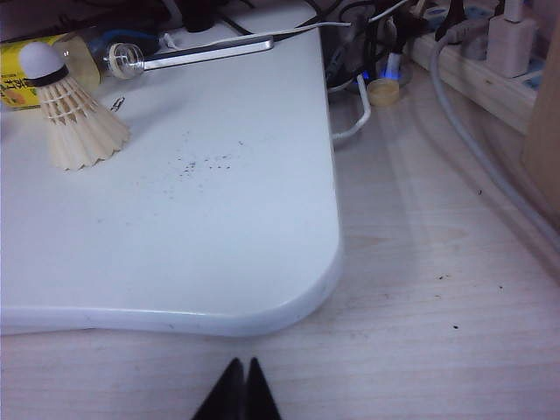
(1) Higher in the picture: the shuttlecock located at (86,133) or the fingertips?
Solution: In the picture, the shuttlecock located at (86,133) appears higher than the fingertips.
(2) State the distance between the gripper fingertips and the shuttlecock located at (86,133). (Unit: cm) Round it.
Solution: Around 26 centimetres, I'd say.
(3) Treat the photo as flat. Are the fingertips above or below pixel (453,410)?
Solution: In the photo, the fingertips are above pixel (453,410).
